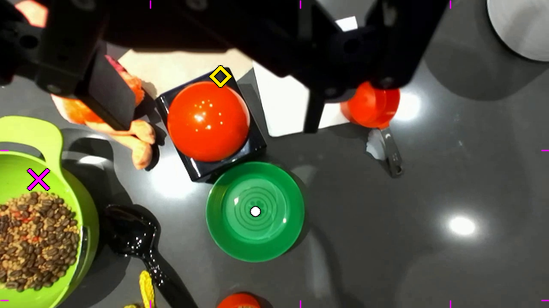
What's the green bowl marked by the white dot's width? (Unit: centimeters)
Best guess: 12.1 centimeters.
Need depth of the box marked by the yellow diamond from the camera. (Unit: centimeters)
The box marked by the yellow diamond sits about 36.9 centimeters away.
